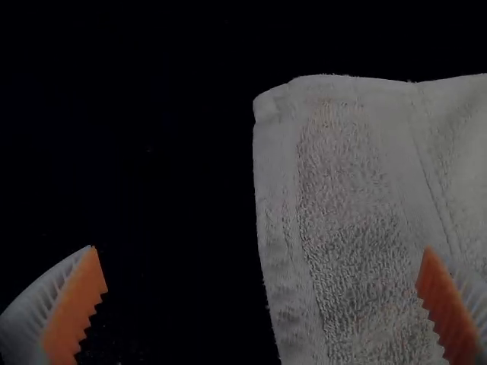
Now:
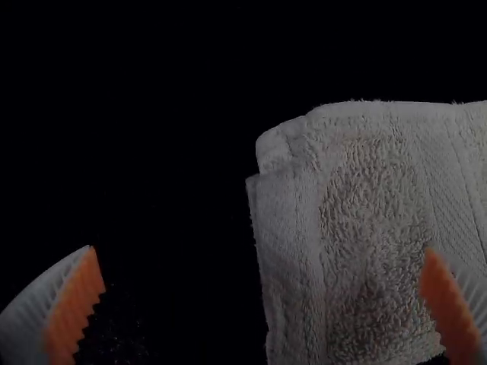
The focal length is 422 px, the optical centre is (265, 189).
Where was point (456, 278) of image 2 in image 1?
on the gripper
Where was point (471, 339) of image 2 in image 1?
on the gripper
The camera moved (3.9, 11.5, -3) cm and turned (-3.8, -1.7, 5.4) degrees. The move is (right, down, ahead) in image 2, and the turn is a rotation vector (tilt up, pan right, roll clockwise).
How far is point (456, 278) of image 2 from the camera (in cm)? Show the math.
In image 1: it moves with the camera, so can't triangulate
Depth ≈ 9.7 cm
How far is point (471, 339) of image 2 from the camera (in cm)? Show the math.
In image 1: it moves with the camera, so can't triangulate
Depth ≈ 8.1 cm
